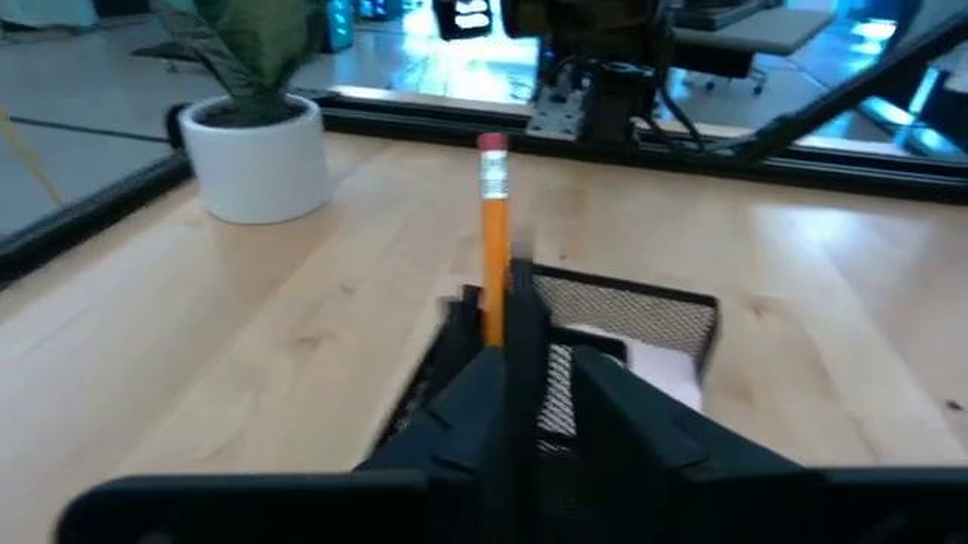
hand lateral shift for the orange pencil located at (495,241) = Left by 0.008 m
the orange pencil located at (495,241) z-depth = 0.138 m
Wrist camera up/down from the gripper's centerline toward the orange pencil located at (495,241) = Up
